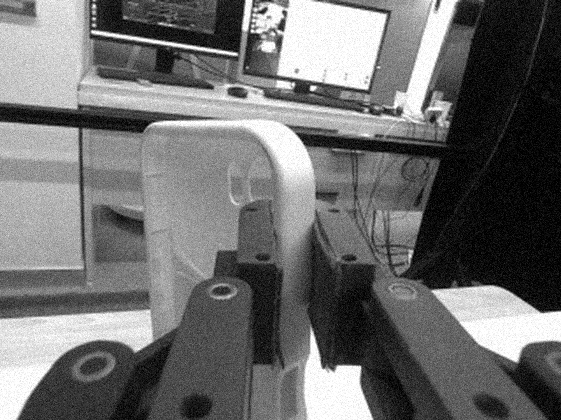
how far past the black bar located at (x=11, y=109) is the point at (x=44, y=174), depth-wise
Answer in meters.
0.35m
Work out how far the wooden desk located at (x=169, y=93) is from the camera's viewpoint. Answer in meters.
1.27m
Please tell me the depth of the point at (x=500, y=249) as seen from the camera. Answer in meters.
1.54m
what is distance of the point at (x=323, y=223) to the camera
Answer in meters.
0.10m
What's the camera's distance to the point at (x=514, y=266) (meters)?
1.55m
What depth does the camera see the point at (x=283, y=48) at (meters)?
1.68m
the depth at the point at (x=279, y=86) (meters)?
1.85m
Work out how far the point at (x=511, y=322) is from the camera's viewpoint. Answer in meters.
0.56m
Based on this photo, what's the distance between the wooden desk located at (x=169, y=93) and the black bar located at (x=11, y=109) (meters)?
0.52m
